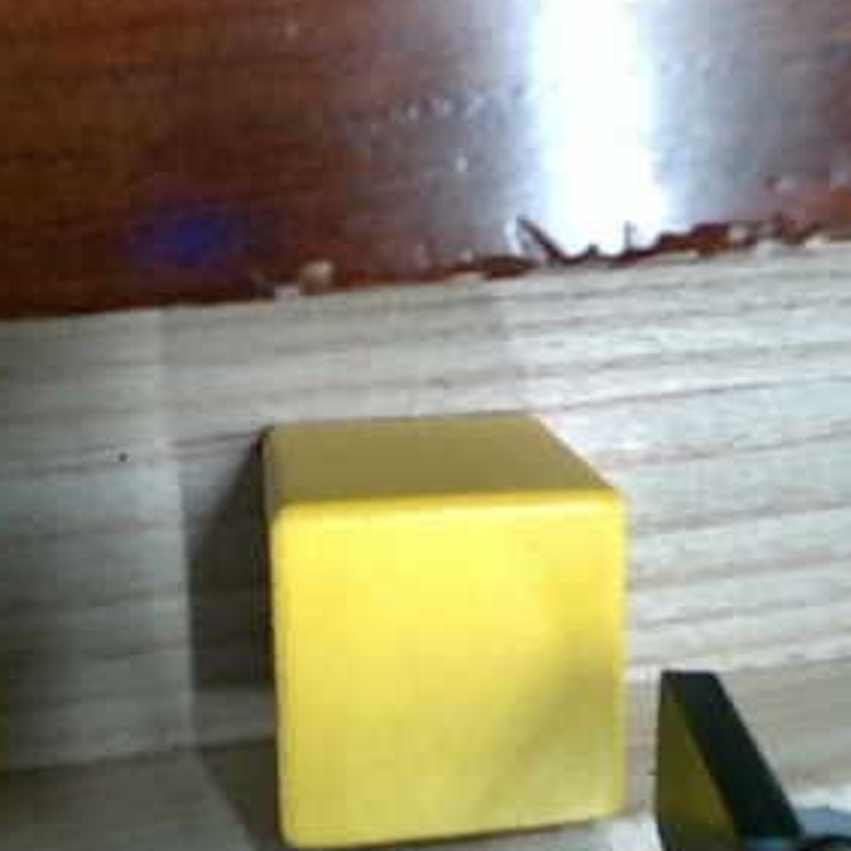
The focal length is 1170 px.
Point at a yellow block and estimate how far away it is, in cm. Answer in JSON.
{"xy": [445, 553], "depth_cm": 15.9}
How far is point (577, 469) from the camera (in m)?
0.174
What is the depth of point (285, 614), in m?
0.157
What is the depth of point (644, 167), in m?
0.114
